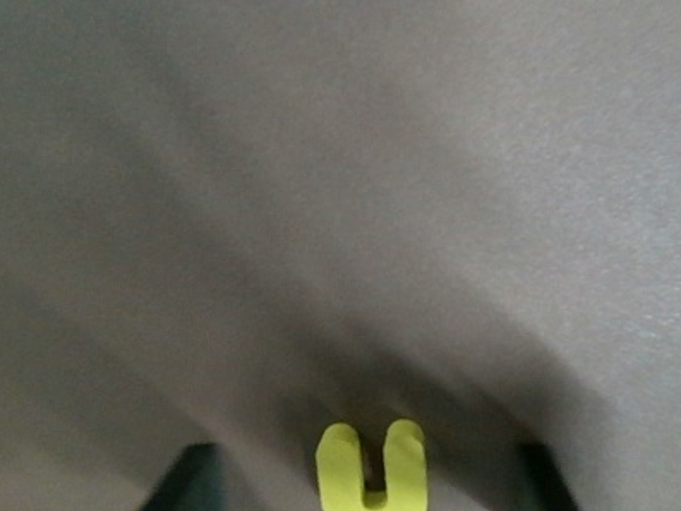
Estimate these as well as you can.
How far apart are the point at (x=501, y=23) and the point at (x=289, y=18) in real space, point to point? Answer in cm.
approx 4.4 centimetres

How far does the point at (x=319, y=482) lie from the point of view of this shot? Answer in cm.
I'd estimate 14.8 centimetres.

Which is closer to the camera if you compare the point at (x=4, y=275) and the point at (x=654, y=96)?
The point at (x=654, y=96), it seems.

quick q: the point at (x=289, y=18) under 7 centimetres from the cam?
no

